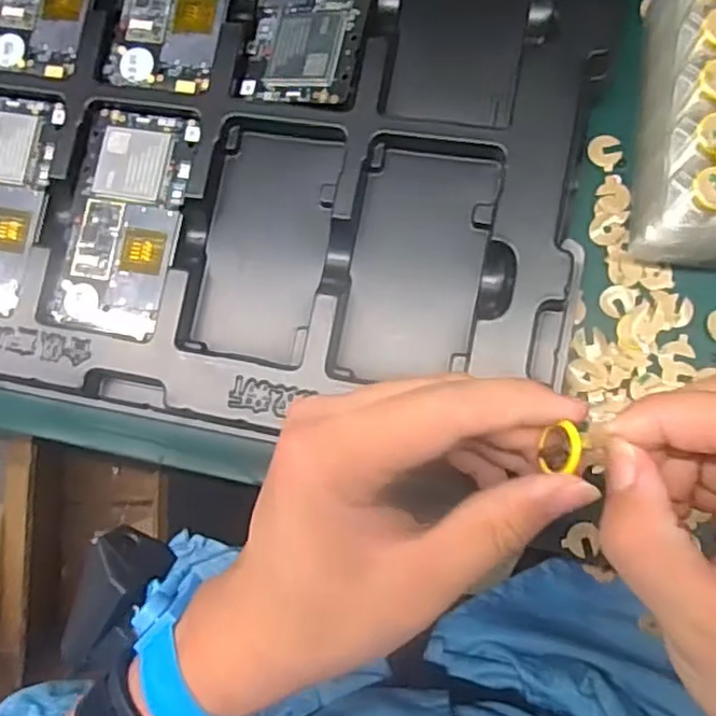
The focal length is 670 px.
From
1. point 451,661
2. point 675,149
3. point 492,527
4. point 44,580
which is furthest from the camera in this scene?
point 44,580

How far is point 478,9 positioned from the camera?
0.365 m

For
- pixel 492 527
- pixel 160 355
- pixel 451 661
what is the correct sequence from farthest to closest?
pixel 451 661
pixel 160 355
pixel 492 527

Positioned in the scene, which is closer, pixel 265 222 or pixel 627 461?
pixel 627 461

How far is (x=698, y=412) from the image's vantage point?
0.207 meters

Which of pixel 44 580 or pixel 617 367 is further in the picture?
pixel 44 580

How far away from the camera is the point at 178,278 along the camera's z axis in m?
0.361

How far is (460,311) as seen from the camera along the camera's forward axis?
35.6cm

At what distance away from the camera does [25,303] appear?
374 mm

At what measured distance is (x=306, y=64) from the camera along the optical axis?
1.190 feet

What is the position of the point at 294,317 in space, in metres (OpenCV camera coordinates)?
(-0.034, -0.022, 0.361)

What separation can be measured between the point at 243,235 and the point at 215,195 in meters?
0.028

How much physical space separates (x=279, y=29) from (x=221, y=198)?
9.9cm

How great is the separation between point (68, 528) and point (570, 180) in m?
0.825

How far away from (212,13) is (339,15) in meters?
0.076

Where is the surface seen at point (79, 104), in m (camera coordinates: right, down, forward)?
(-0.161, -0.146, 0.384)

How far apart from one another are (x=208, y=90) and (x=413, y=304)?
0.552 feet

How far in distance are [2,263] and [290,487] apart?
26.4cm

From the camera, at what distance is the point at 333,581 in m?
0.215

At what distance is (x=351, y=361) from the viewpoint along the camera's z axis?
1.174 feet

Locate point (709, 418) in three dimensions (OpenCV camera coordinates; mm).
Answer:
(105, 18, 205)

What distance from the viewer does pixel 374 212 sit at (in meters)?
0.363

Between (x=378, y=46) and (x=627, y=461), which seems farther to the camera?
(x=378, y=46)
